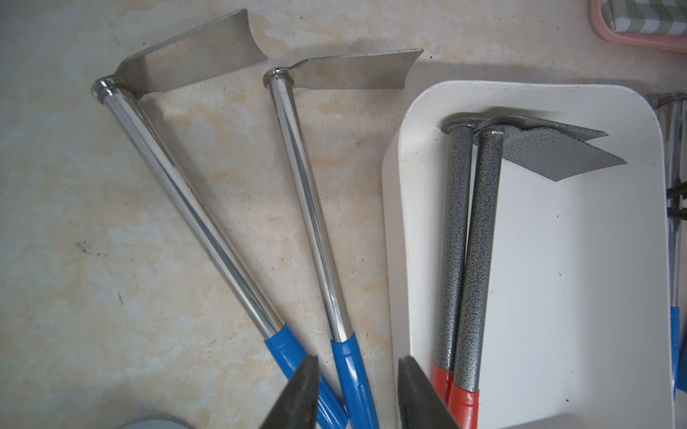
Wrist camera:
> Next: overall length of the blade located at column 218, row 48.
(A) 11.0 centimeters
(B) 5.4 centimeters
A
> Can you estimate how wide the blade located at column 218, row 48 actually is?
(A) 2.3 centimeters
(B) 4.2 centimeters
B
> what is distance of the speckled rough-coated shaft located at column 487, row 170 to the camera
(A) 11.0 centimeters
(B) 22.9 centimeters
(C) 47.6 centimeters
B
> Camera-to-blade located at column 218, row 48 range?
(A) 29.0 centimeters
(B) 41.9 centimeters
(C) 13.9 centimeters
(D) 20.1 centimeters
D
